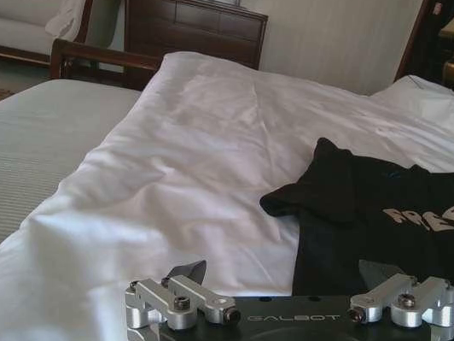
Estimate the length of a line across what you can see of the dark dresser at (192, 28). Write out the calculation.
Physical span: about 111.6 cm
Opposite edges: (125, 17), (262, 40)
Span in the image = sqrt((262 - 125)^2 + (40 - 17)^2) = 139 px
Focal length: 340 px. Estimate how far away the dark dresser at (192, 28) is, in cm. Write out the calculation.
Distance from the camera = focal length * physical span / span in the image = 340 * 111.6 / 139 = 273.0 cm
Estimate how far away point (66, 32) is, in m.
2.499
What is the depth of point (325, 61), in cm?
348.2
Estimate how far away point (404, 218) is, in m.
0.527
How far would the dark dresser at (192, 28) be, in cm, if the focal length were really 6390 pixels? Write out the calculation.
Distance from the camera = focal length * physical span / span in the image = 6390 * 111.6 / 139 = 5130.4 cm
